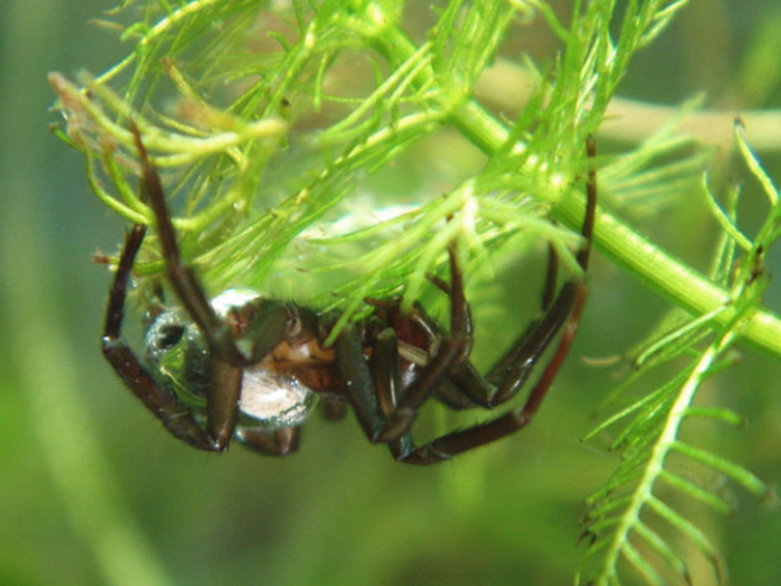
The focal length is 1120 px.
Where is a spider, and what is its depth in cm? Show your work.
Location: (294, 366)
Edges: (103, 347), (560, 366)
Span in the image = √((560 − 103)² + (366 − 347)²) = 457 px
Actual span ≈ 1.9 cm
Distance from the camera = focal length × actual span ÷ span in the image = 1120 × 1.9 ÷ 457 = 4.7 cm
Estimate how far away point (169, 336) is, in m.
0.048
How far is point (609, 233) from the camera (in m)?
0.042
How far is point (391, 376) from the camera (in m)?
0.047
